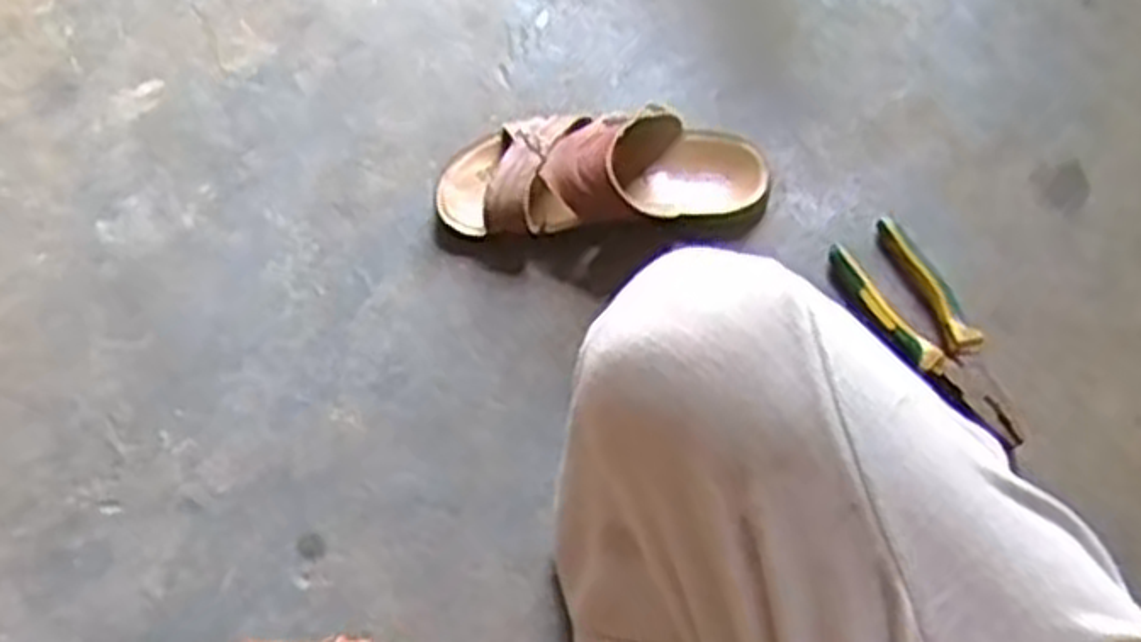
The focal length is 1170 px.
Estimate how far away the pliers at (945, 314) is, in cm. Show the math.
Opposite edges: (845, 248), (1009, 449)
Physical size across the view ~ 19.6 cm
Size in the image = sqrt((1009 - 845)**2 + (449 - 248)**2) = 259 px
Depth = focal length * physical size / size in the image = 1170 * 19.6 / 259 = 88.5 cm
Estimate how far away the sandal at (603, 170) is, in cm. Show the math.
Opposite edges: (436, 190), (764, 157)
Physical size across the view ~ 25.4 cm
Size in the image = sqrt((764 - 436)**2 + (190 - 157)**2) = 330 px
Depth = focal length * physical size / size in the image = 1170 * 25.4 / 330 = 90.1 cm
